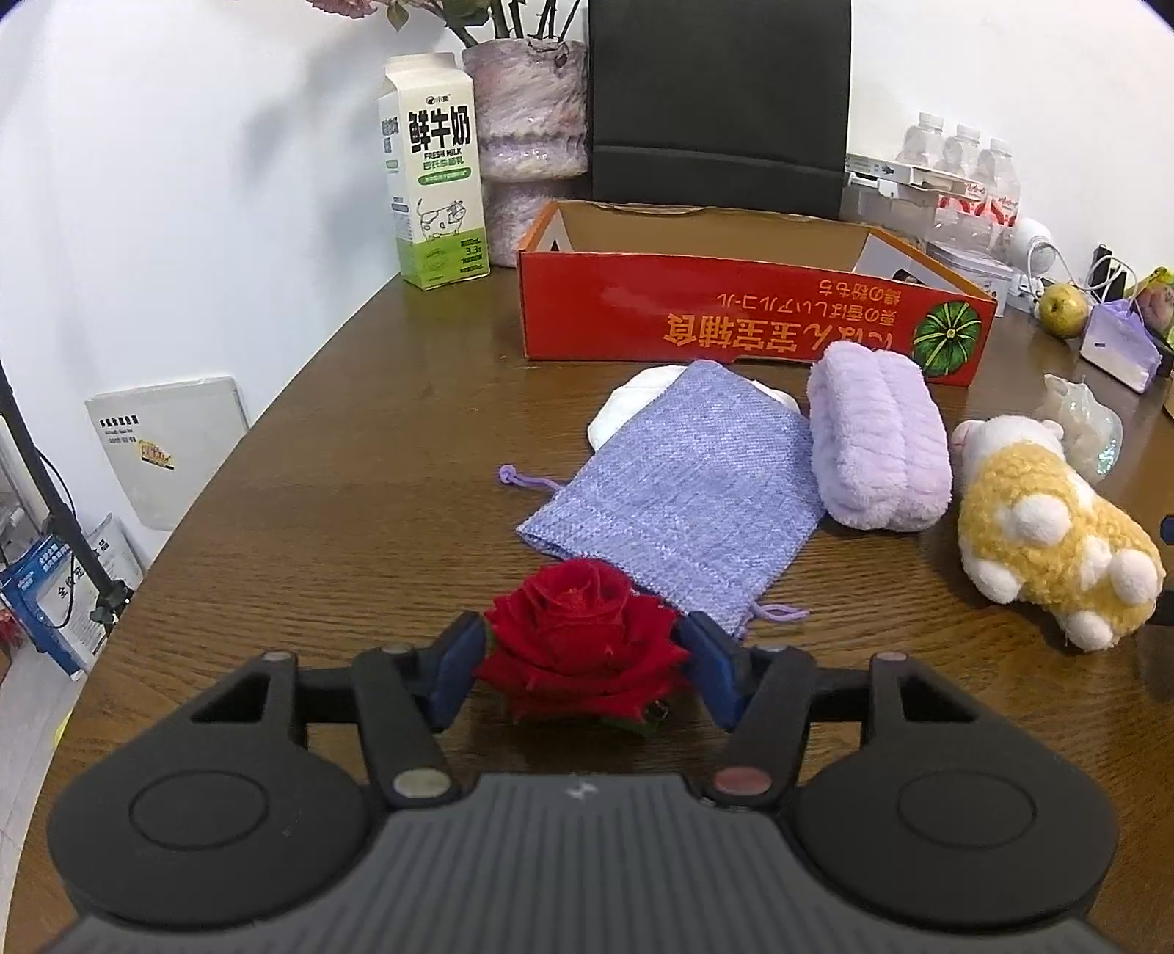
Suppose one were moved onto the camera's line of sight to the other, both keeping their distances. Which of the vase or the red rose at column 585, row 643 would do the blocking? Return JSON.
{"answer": "the red rose"}
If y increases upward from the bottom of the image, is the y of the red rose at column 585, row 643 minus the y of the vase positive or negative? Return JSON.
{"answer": "negative"}
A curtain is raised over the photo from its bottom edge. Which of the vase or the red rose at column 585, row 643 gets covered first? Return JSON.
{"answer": "the red rose"}
